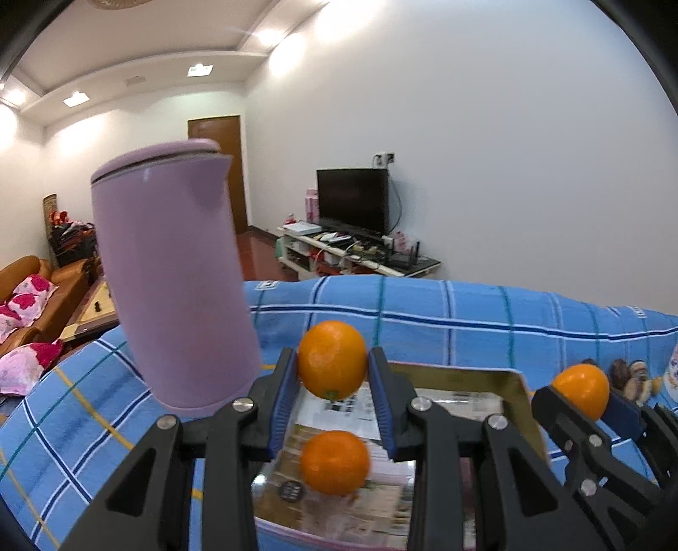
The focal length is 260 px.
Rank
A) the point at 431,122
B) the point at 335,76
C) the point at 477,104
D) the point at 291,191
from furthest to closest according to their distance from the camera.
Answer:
1. the point at 291,191
2. the point at 335,76
3. the point at 431,122
4. the point at 477,104

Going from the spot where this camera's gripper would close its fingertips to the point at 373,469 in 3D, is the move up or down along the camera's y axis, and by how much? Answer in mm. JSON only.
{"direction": "down", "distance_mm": 98}

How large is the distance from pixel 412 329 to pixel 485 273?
4.152 ft

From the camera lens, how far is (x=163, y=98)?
253.3 cm

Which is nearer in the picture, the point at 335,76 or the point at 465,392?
the point at 465,392

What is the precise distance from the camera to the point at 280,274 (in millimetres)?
2579

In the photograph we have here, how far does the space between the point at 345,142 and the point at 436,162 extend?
2.860ft

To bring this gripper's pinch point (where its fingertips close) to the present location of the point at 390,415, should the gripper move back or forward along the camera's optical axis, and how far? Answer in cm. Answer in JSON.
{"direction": "back", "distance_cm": 5.6}

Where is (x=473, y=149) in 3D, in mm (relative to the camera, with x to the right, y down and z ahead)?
(754, -747, 1085)

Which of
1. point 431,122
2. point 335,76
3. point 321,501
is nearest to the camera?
point 321,501

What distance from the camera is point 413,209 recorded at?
5.094 feet

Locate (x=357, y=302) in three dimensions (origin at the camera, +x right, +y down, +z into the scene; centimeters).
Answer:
(2.8, 1.4, 29.1)

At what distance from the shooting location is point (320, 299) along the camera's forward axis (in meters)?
0.30

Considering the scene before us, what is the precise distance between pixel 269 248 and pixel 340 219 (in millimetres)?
1632

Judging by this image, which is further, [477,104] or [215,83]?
[215,83]

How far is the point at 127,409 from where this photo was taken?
186 millimetres

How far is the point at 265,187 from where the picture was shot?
11.070 ft

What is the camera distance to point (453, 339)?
0.25 m

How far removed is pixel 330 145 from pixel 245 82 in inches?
112.99

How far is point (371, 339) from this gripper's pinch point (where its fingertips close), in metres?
0.14

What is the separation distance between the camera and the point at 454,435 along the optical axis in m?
0.06

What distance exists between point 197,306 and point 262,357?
12.6cm

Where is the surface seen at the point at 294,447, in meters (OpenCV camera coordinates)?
(-0.030, 0.124, 0.176)

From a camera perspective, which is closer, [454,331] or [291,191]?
[454,331]

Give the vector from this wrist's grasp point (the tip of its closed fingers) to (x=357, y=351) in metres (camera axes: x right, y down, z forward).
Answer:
(0.012, -0.007, -0.014)

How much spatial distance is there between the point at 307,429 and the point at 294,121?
9.605 feet

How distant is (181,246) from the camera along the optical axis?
6.09 inches
